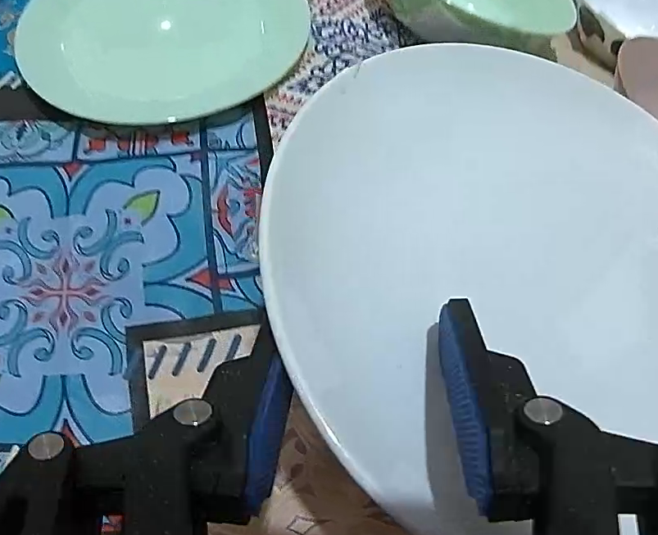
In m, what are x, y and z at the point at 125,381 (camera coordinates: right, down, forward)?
(-0.078, 0.046, 0.180)

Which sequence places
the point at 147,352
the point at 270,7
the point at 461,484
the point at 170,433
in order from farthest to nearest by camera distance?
the point at 270,7 → the point at 147,352 → the point at 461,484 → the point at 170,433

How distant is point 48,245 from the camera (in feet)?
0.651

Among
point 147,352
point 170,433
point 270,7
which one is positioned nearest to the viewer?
point 170,433

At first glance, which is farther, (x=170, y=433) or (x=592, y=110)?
(x=592, y=110)

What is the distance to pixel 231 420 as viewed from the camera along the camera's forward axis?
85mm

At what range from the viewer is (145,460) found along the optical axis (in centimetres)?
7.1

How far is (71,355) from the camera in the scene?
0.179 meters

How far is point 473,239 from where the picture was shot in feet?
0.476

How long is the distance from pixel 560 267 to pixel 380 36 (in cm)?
19.6

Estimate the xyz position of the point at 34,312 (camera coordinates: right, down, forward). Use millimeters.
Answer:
(-122, 23, 183)

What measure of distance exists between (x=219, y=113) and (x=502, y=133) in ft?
0.484

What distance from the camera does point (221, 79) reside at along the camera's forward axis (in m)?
0.252

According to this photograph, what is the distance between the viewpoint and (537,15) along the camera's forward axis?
294 millimetres

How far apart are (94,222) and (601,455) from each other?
0.681 feet

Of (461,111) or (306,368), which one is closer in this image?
(306,368)

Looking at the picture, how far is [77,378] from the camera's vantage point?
0.175 m

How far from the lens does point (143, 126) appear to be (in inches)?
9.30

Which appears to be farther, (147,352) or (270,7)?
(270,7)

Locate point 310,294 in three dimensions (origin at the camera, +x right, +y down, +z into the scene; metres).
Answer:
(-0.004, 0.006, 0.115)

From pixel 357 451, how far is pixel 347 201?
6.5 cm

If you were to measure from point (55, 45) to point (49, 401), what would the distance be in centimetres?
20.0

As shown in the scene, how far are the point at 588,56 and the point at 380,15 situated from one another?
17.2 cm
